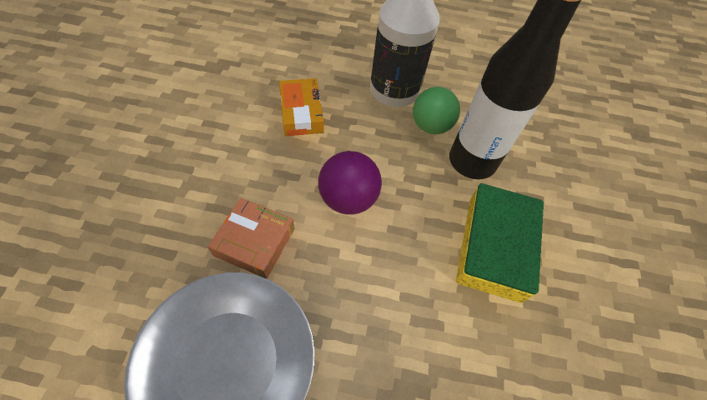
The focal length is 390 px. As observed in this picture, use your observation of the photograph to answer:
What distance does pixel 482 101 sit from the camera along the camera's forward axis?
38.3cm

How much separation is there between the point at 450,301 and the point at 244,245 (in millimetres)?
209

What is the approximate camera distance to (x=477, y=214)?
0.401 metres

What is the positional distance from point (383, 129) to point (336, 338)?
10.26 inches

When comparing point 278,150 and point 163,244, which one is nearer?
point 163,244

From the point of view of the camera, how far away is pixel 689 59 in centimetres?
60.7

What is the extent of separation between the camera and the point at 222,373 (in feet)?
1.112

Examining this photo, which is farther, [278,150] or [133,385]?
[278,150]

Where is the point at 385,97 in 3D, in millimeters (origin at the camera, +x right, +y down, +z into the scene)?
(42, -132, 509)

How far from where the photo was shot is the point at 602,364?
0.366 m

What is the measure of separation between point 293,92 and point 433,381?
356mm

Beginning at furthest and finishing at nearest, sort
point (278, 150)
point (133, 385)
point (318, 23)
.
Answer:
point (318, 23) > point (278, 150) > point (133, 385)

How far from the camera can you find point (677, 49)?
618 millimetres

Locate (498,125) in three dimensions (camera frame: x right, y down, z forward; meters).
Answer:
(0.142, -0.073, 0.387)

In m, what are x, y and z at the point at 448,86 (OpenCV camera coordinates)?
(0.131, -0.157, 0.544)

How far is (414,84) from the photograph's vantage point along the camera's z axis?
491 millimetres

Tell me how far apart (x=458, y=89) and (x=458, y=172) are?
0.141 meters

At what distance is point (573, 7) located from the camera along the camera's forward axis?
0.296 m

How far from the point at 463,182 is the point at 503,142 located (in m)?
0.073

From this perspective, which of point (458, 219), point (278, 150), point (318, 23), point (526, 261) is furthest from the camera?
point (318, 23)

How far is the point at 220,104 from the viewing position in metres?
0.501

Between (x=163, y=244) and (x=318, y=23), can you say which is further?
(x=318, y=23)

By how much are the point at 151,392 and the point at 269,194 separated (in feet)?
0.700
